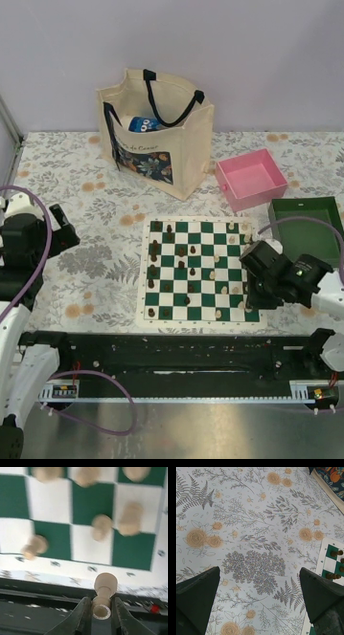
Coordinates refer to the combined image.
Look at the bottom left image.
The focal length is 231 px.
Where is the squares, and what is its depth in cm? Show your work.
Location: (6, 493)
Edge pixels: (5, 475), (9, 516)
Size in pixels = sqrt((9 - 5)**2 + (516 - 475)**2) = 41 px
True size ~ 3.5 cm
Distance from the camera = focal length * true size / size in pixels = 231 * 3.5 / 41 = 19.7 cm
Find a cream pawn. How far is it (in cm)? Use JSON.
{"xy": [103, 586], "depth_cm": 15.4}
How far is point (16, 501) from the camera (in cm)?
20.0
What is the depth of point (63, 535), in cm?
21.0
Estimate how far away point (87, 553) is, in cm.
21.5
